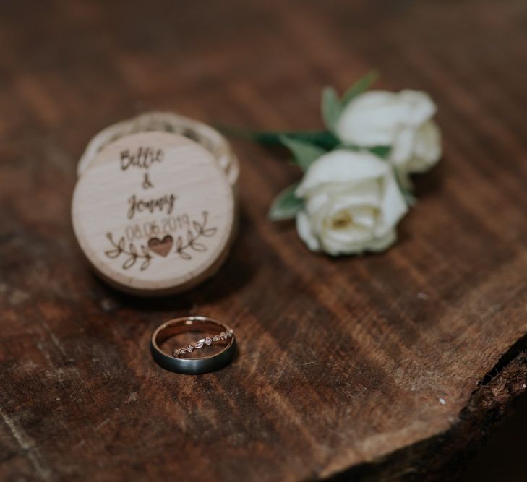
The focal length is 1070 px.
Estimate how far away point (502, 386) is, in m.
0.294
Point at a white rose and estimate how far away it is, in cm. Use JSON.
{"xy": [349, 203], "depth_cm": 32.0}
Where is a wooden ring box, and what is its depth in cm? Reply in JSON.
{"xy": [155, 203], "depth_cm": 31.4}
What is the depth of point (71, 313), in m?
0.315
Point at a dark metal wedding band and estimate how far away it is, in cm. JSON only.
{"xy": [192, 362], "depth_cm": 29.5}
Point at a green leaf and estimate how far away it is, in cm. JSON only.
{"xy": [330, 108], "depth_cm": 35.0}
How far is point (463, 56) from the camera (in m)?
0.421
